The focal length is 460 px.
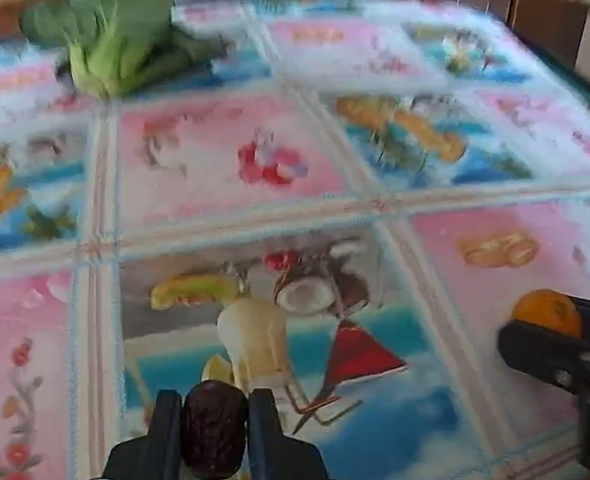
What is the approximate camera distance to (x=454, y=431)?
0.499 feet

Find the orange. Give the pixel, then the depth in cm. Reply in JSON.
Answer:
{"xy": [547, 313], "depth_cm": 15.4}

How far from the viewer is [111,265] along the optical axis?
0.198 m

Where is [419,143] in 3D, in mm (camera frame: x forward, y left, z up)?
(292, -83, 64)

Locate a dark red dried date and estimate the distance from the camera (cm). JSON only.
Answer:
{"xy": [213, 430], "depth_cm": 10.1}

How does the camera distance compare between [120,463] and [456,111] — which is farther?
[456,111]

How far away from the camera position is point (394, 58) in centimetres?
40.2

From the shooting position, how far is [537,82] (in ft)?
1.380

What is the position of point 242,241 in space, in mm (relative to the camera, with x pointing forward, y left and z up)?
(213, 24, 0)

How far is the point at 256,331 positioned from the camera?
178 mm

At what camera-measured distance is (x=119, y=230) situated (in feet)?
0.704

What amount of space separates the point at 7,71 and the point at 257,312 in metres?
0.385

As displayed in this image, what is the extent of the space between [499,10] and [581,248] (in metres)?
1.285

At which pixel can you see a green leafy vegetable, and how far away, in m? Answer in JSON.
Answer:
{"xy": [115, 36], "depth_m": 0.292}

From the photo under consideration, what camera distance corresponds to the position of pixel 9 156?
0.265m

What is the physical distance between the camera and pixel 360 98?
13.10 inches

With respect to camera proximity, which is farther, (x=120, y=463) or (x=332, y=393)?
(x=332, y=393)

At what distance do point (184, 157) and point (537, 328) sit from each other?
0.207m

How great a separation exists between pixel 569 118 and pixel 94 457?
0.446 m

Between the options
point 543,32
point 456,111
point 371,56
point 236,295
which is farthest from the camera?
point 543,32
